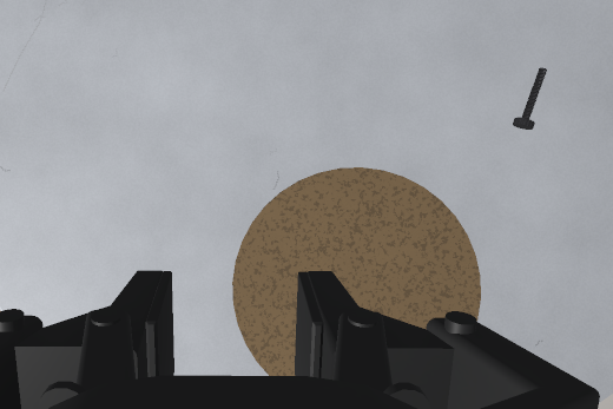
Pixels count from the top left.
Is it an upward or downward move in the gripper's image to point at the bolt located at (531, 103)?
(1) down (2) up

2

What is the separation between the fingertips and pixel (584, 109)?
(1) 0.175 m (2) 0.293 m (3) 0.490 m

1

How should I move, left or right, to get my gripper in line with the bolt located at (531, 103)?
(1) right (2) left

1

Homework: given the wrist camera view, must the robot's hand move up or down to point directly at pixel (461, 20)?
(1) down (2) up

2

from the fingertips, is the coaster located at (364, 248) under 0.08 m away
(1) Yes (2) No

2

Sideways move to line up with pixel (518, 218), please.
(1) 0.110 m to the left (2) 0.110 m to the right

2

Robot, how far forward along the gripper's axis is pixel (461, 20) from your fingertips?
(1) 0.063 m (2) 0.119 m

2

